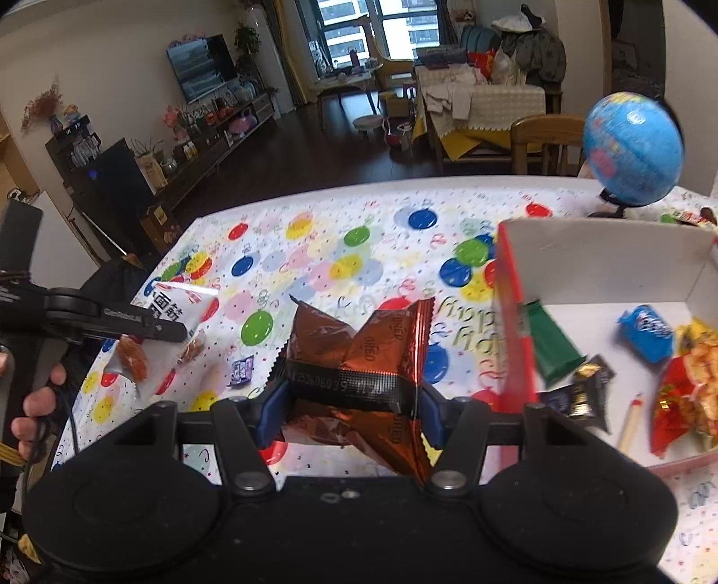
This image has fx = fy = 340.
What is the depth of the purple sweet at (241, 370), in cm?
37.4
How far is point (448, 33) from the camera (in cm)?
319.3
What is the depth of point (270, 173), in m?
2.595
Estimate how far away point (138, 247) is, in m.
2.030
